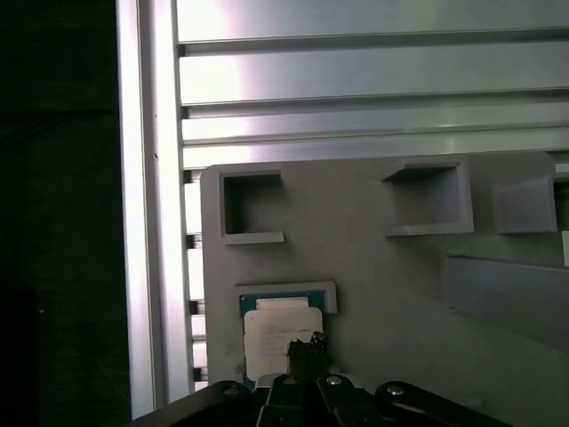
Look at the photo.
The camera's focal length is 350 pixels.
Measured from the camera, the spot at pixel (459, 347) is 20.8 cm away.
The spot at pixel (257, 31) is at a depth of 22.1 cm.
Looking at the spot at pixel (172, 373) and the spot at pixel (100, 201), the camera sits closer to the spot at pixel (172, 373).
The spot at pixel (421, 73) appears at a camera distance of 22.2 cm.
